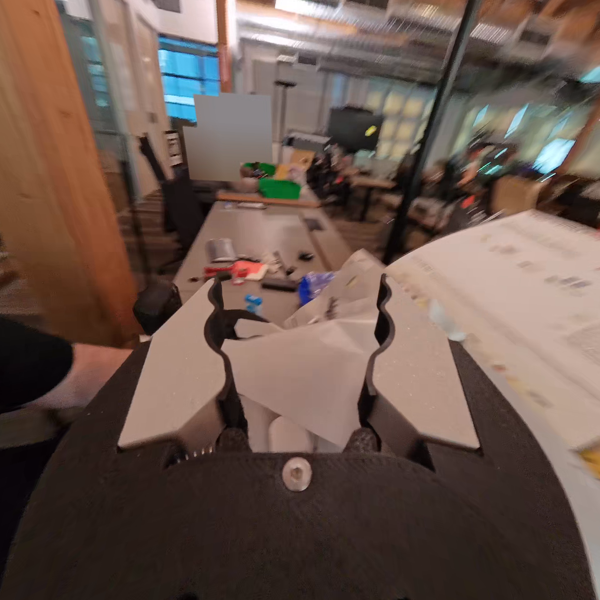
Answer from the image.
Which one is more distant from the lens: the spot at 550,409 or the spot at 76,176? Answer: the spot at 76,176
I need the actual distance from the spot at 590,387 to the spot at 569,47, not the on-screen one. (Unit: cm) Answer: 688.5 centimeters
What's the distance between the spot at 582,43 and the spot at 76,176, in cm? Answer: 718.9 centimeters
